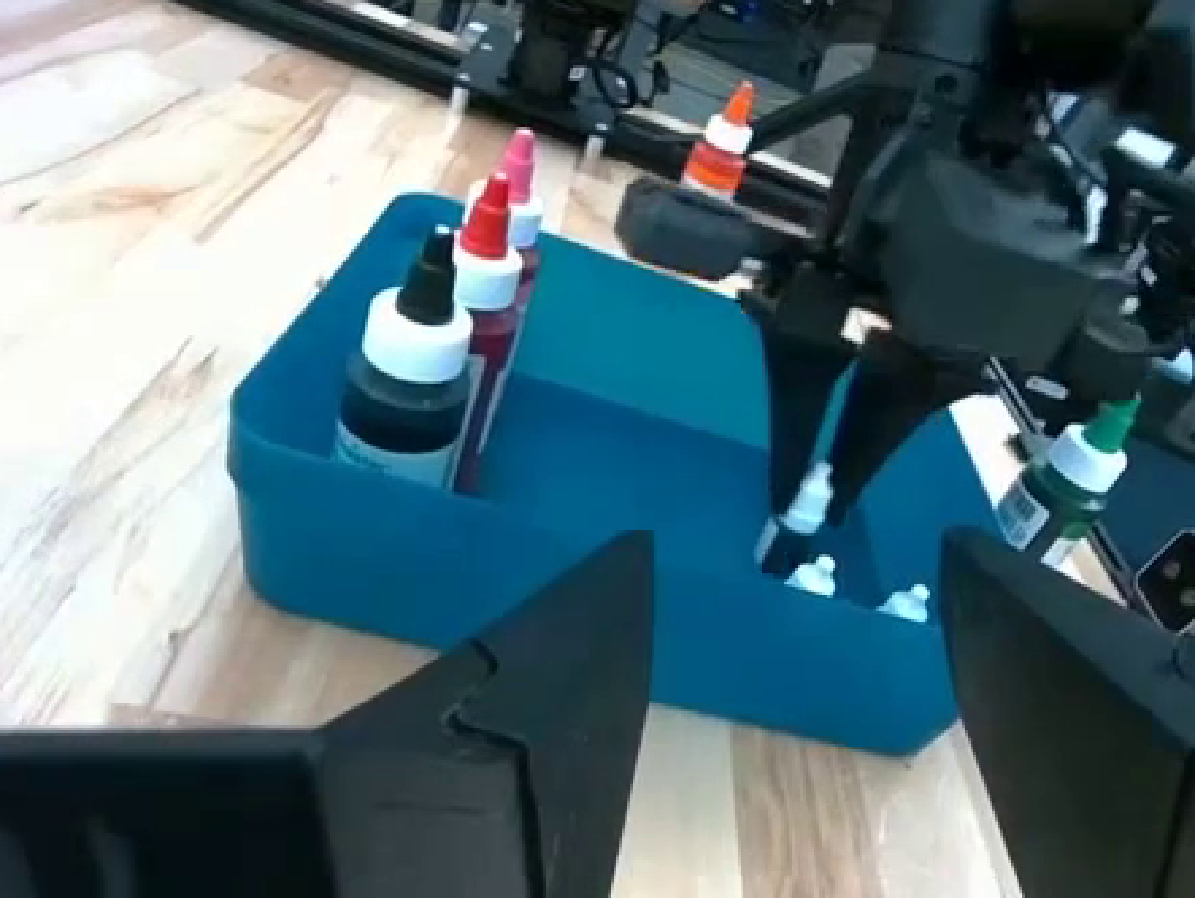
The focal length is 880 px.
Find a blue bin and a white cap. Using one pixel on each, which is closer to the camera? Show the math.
Blue bin: pixel (625, 450), depth ≈ 39.8 cm
White cap: pixel (415, 352), depth ≈ 23.3 cm
Compare the depths: 23.3 < 39.8
Answer: white cap
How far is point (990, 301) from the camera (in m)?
0.233
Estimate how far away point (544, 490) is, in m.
0.354
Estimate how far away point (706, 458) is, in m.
0.417
